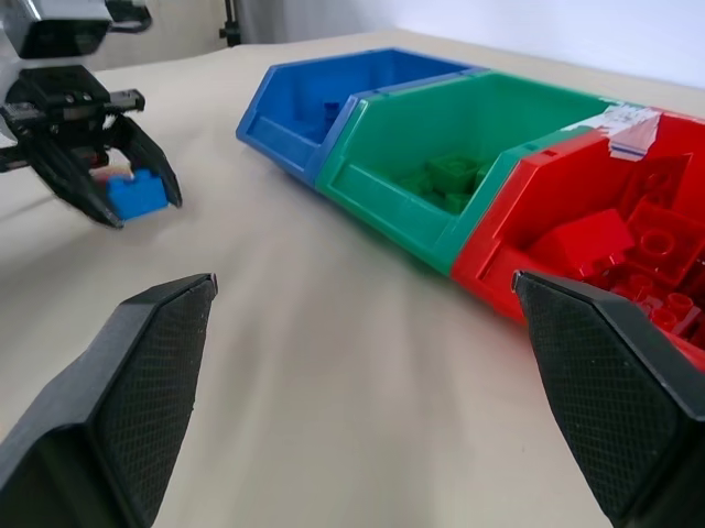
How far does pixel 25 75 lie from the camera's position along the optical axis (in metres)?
0.254

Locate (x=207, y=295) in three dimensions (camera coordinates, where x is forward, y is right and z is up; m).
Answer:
(0.098, -0.031, -0.007)

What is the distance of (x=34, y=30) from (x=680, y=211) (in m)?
0.372

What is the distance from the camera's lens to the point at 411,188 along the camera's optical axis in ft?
1.022

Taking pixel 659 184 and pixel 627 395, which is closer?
pixel 627 395

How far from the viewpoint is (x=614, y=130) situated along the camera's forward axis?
0.240 metres

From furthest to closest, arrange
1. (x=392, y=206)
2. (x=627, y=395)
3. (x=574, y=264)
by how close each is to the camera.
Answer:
(x=392, y=206), (x=574, y=264), (x=627, y=395)

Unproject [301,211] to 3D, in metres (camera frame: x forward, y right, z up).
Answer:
(0.320, -0.033, 0.037)

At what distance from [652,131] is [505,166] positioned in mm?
123

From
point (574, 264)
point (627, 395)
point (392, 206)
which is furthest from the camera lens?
point (392, 206)

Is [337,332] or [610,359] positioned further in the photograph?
[337,332]

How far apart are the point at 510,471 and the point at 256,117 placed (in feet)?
1.009

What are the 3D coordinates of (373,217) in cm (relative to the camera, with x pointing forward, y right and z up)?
(25.2, 1.6, 2.6)

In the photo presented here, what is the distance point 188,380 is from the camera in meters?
0.084

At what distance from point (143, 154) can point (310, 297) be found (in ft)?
0.535

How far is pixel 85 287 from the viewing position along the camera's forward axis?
0.818 feet

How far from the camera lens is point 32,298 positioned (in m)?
0.241

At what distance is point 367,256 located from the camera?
0.273 metres

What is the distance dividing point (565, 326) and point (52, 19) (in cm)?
28.0

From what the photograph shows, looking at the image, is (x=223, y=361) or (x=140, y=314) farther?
(x=223, y=361)

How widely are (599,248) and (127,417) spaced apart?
19.4 cm

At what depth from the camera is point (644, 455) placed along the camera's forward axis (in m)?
0.061

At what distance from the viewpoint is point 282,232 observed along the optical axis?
0.972 feet
